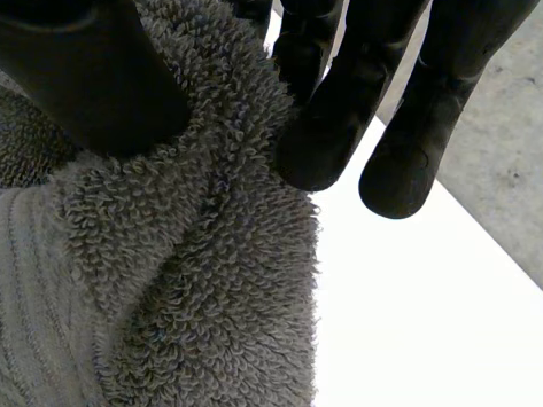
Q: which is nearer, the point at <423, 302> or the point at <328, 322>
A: the point at <328, 322>
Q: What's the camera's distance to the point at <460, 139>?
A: 0.628 m
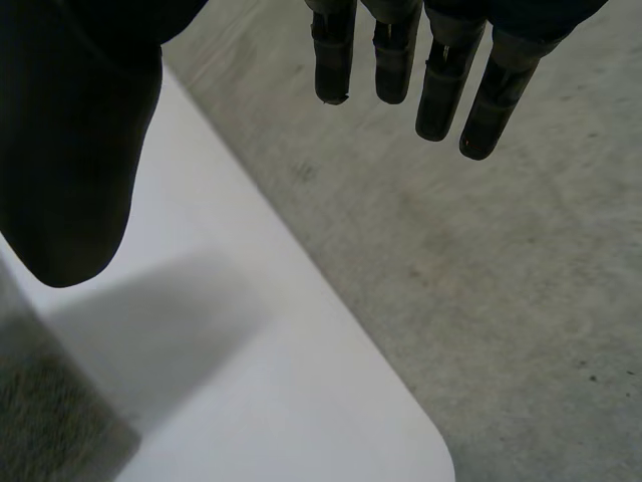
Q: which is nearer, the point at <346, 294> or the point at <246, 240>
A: the point at <246, 240>
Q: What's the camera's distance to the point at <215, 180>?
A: 0.492 m
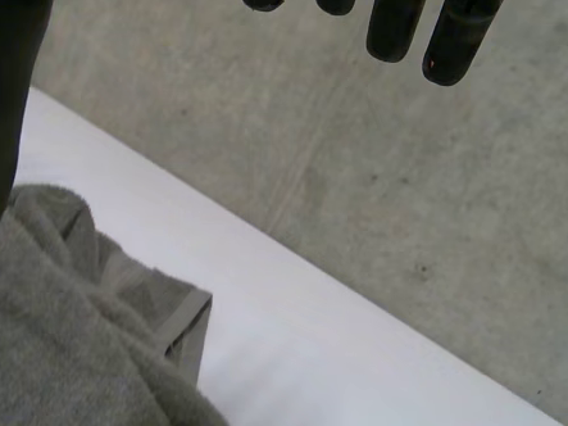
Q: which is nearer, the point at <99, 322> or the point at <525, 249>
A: the point at <99, 322>
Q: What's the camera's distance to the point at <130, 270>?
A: 0.440 m
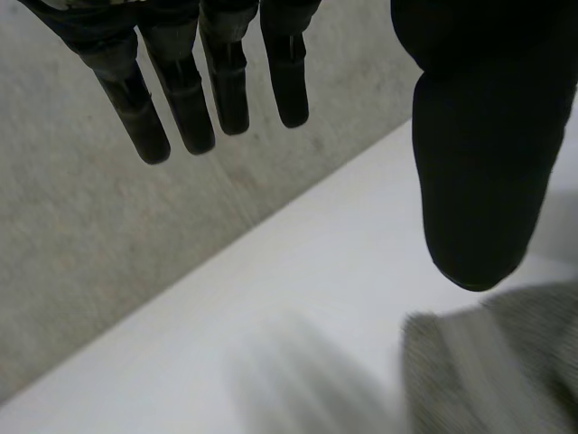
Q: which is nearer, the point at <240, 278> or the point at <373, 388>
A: the point at <373, 388>
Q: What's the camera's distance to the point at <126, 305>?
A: 0.642 m
